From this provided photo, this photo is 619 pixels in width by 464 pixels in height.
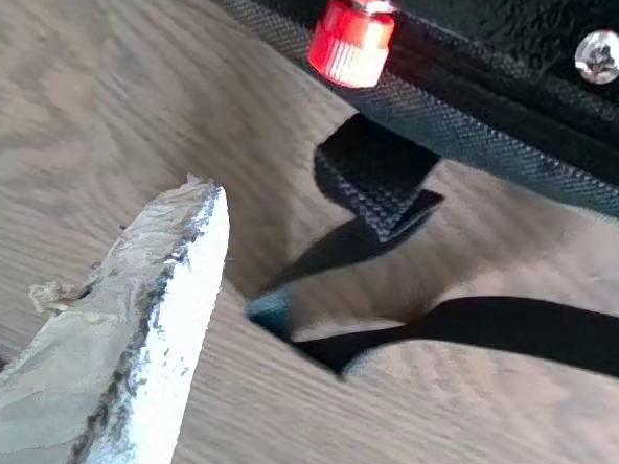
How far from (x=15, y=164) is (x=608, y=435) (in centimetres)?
31.6

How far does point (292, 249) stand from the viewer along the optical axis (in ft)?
1.051

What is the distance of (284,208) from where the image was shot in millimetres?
312

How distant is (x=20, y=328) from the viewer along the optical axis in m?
0.407

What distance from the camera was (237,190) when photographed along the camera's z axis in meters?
0.316

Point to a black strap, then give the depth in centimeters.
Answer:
(511,333), 28.6 centimeters

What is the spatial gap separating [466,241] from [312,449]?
0.526 ft

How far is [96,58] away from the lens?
1.022 feet

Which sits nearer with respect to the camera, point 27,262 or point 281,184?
point 281,184

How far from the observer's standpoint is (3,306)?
0.402m

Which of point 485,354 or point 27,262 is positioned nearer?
point 485,354

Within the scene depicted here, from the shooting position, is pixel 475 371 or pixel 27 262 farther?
pixel 27 262

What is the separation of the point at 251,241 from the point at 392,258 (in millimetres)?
68

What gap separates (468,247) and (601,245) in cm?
5.7

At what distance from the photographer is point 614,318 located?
276mm

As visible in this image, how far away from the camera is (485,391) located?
31.8cm

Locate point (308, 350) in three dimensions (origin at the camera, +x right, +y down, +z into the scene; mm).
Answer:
(1, 60, 342)

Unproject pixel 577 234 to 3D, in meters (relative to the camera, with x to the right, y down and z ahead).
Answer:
(0.112, 0.001, 0.267)
